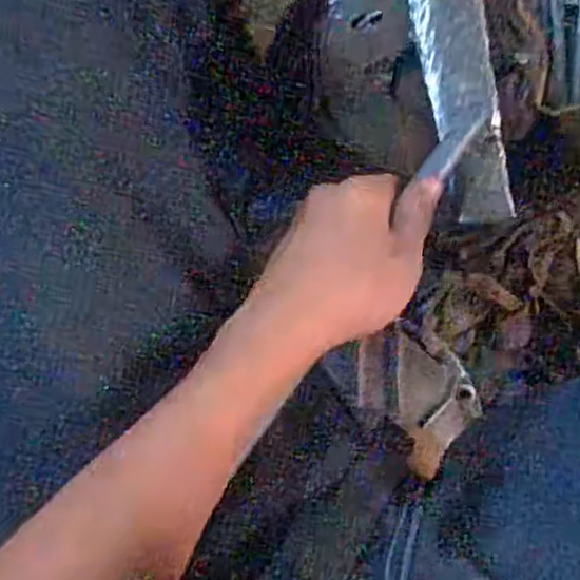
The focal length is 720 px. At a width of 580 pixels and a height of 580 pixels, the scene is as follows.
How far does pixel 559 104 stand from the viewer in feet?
2.448

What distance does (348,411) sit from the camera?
1.342ft

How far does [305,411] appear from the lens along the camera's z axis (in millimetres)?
403

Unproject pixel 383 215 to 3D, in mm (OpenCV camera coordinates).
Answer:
(51, -39, 373)

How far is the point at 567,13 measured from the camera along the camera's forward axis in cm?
74.0

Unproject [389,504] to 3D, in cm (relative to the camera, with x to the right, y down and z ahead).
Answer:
(5.4, 11.3, 37.8)

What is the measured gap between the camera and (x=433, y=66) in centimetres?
44.0

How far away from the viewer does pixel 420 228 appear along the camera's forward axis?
1.244ft

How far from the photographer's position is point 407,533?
368mm

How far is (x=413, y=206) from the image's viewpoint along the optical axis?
381 millimetres

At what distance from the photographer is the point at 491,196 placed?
440mm
